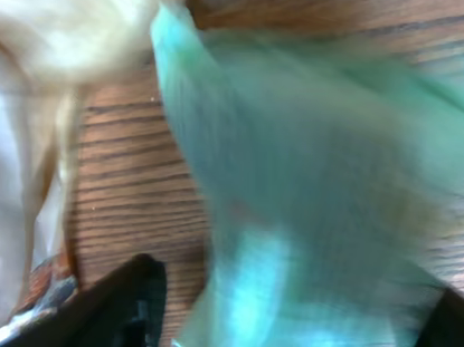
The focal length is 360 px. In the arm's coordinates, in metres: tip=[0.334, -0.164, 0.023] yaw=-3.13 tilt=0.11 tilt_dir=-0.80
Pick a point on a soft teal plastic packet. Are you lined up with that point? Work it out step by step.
Soft teal plastic packet: at (330, 169)
Spot straight below the gripper: (279, 220)
Error right in the image: about 0.015 m
Error up in the image: about 0.020 m
Image right, in the arm's axes = (cos(yaw), sin(yaw)) = (cos(-3.13), sin(-3.13)) = (-1.000, -0.012)
Image up, in the arm's axes = (-sin(yaw), cos(yaw)) = (0.012, -1.000)
Move = error right * image right + error up * image up = 0.015 * (-1.000, -0.012) + 0.020 * (0.012, -1.000) = (-0.015, -0.020) m
New position = tip + move = (0.334, -0.164) + (-0.015, -0.020) = (0.319, -0.184) m
Distance to move = sqrt((-0.015)^2 + (-0.020)^2) = 0.025 m
Lined up (within 0.02 m)? 0.025 >= 0.02, so no
